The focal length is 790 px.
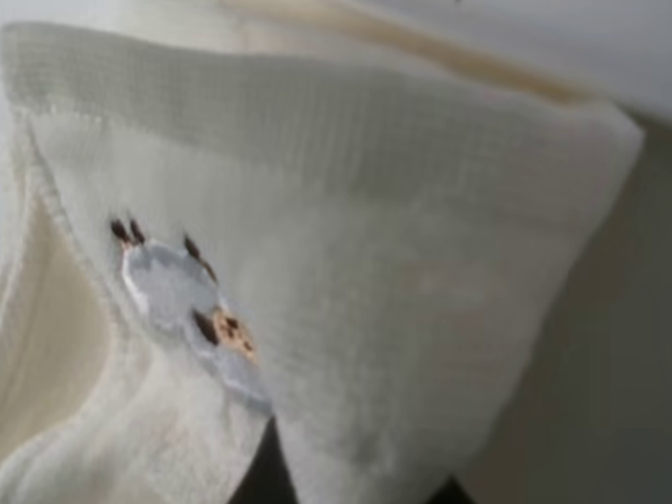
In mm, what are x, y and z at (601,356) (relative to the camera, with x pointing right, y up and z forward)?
(41, -16, 124)

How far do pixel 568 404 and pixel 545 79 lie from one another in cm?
5.2

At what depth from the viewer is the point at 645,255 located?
11.9 centimetres

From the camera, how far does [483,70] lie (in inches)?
5.27

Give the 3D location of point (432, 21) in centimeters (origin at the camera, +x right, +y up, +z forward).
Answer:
(1.7, 4.0, 13.9)

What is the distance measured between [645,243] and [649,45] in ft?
0.094

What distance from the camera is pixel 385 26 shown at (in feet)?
0.481

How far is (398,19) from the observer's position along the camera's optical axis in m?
0.144

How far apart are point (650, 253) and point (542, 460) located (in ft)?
0.125

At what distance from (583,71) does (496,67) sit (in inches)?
0.58

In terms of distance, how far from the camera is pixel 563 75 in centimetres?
12.5

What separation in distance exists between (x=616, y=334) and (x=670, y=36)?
0.044m

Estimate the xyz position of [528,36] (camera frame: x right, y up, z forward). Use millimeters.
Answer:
(31, 35, 128)

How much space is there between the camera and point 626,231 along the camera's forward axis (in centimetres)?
12.1

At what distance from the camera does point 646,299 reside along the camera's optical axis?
120mm

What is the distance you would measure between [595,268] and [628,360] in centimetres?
1.5

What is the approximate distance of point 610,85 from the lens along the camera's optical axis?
121mm

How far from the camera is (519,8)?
0.129 metres
